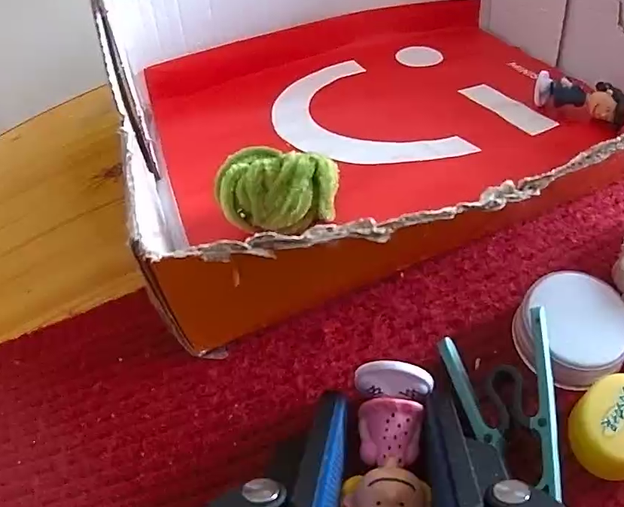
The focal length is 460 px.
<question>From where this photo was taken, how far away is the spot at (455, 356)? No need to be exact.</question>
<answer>12cm.</answer>
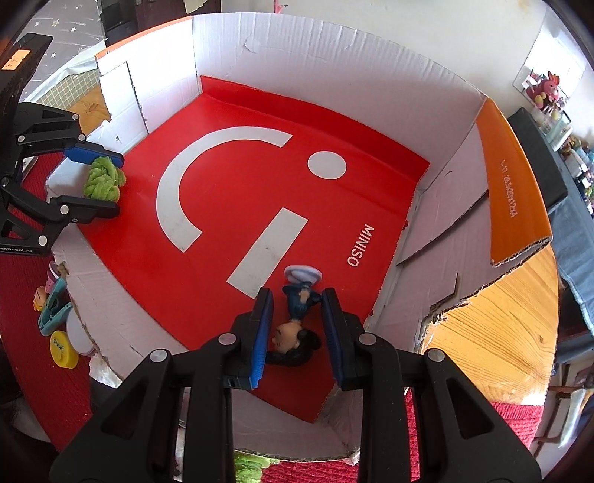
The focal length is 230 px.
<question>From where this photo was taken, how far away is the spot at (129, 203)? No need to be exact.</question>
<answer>15cm.</answer>
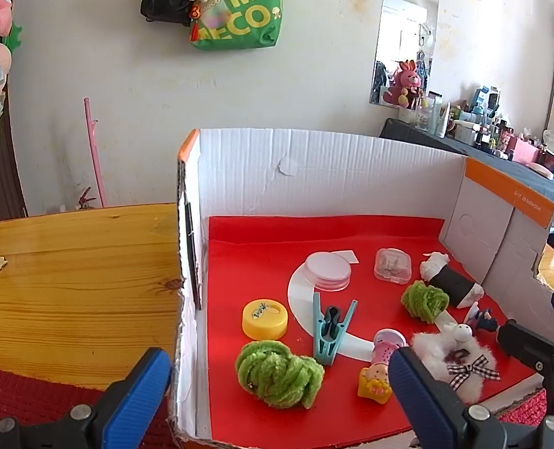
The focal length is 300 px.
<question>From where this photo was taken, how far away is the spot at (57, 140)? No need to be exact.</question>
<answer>111cm.</answer>
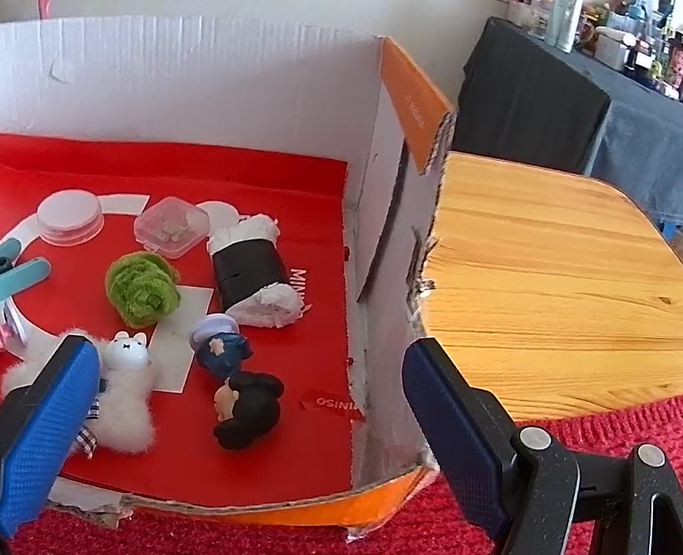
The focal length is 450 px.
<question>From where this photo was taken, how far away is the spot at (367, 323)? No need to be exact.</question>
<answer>21cm.</answer>
